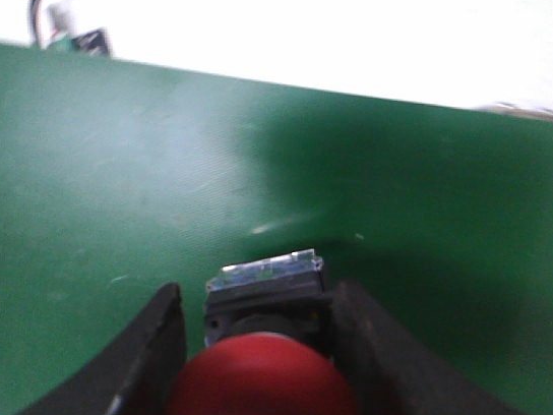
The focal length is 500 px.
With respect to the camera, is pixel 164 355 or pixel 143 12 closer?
pixel 164 355

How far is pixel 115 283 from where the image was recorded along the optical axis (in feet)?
0.627

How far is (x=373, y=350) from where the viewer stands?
0.280 ft

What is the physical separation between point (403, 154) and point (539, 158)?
1.90 inches

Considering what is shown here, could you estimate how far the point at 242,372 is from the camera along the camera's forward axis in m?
0.087

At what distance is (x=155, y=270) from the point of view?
19.0 cm

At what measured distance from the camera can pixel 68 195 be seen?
187 millimetres

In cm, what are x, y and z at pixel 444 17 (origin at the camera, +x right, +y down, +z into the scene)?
(8.3, -9.4, 24.6)

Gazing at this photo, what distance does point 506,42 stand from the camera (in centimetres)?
24.7

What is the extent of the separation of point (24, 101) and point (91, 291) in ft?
0.248

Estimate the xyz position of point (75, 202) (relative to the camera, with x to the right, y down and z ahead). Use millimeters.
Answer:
(-76, -2, 187)

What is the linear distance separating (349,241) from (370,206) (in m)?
0.015

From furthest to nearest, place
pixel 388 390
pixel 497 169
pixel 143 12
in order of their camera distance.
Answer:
1. pixel 143 12
2. pixel 497 169
3. pixel 388 390

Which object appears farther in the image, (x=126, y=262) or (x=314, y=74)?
(x=314, y=74)

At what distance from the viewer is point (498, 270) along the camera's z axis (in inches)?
7.43

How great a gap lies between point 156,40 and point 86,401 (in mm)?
210

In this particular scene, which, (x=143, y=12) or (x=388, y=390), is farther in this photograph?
(x=143, y=12)

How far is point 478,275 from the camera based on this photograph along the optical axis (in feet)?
0.620

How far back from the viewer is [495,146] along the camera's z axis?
0.599 feet

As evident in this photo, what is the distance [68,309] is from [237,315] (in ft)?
0.347

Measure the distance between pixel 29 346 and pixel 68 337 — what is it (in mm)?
16

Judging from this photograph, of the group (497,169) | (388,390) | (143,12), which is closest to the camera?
(388,390)

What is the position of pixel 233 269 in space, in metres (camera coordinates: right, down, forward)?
(-0.012, 0.017, 0.136)
